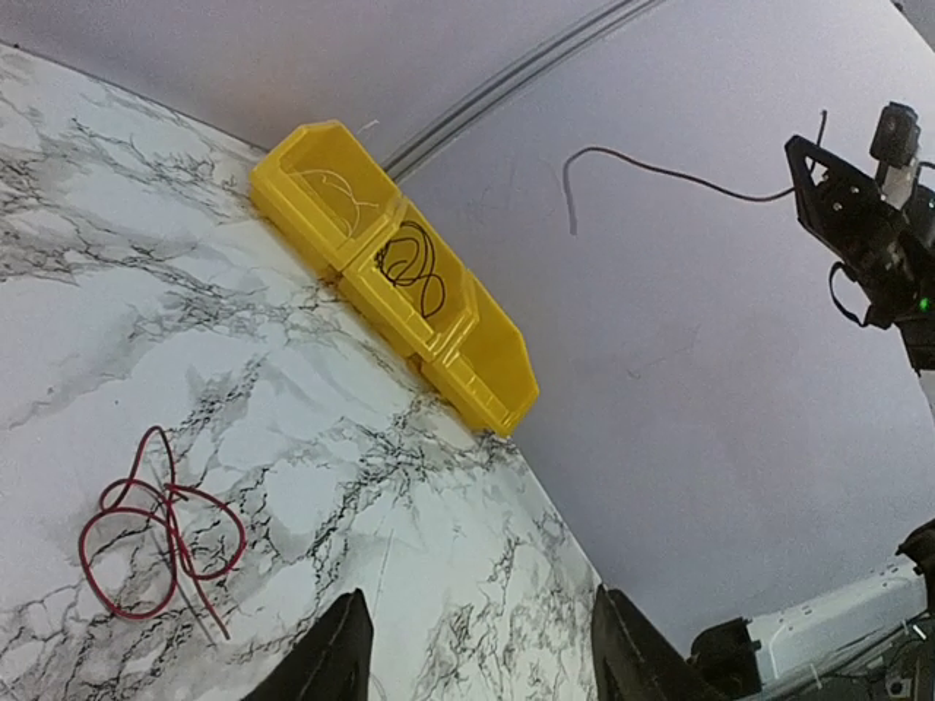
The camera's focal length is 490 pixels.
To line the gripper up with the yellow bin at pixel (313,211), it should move 14 cm to the left and 4 cm up.
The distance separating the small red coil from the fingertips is 16 cm.
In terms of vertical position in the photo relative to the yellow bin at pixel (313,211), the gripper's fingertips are further down.
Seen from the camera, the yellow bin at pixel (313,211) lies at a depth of 40 cm.
